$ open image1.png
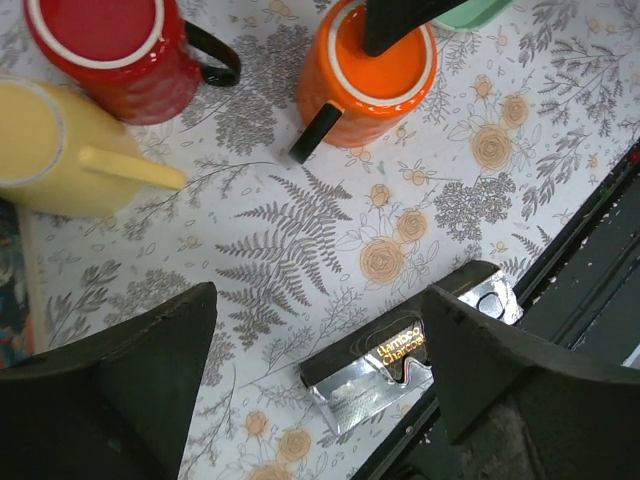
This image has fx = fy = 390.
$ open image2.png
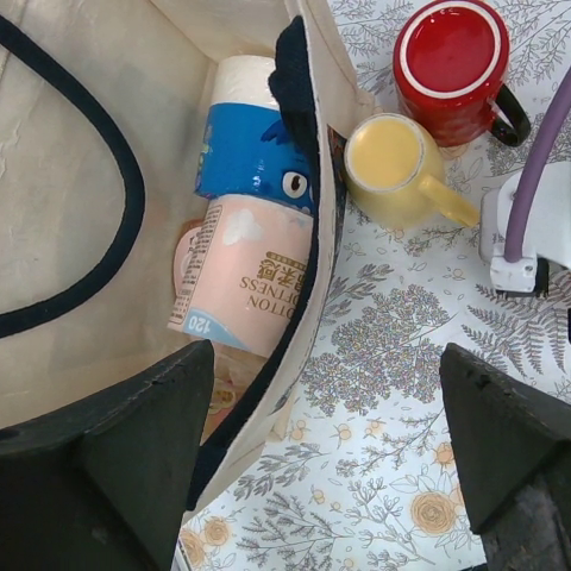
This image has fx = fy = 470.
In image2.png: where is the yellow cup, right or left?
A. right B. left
A
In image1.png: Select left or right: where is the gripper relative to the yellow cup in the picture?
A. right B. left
A
